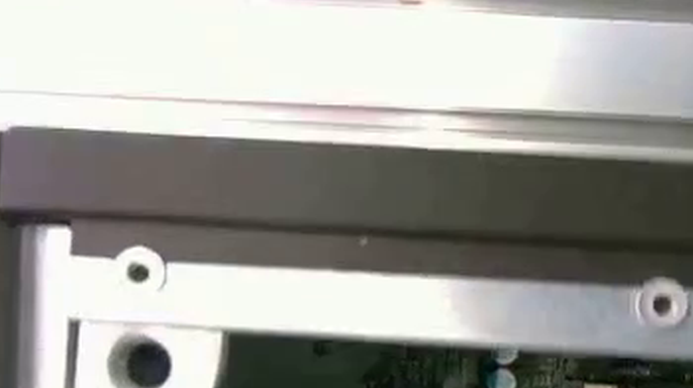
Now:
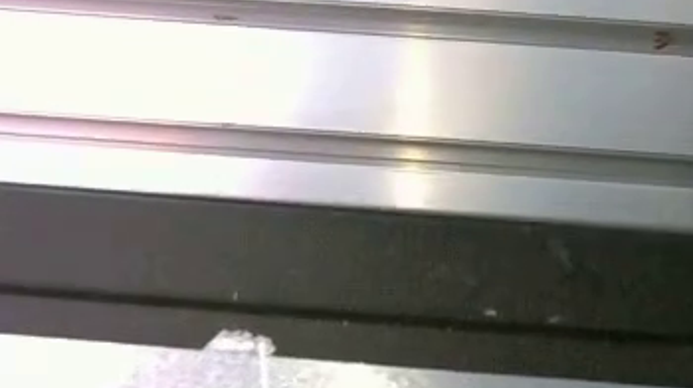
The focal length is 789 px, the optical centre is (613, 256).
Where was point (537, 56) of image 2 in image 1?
out of view
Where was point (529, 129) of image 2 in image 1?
out of view
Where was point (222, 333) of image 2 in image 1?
out of view
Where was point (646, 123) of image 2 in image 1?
out of view
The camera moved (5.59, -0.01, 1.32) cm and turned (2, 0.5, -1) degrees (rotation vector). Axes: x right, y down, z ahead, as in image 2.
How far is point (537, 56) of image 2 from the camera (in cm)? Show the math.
Same point in image 1: out of view, so can't triangulate
Depth by eye ≈ 24.1 cm
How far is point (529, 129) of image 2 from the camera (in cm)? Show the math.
Same point in image 1: out of view, so can't triangulate
Depth by eye ≈ 23.9 cm
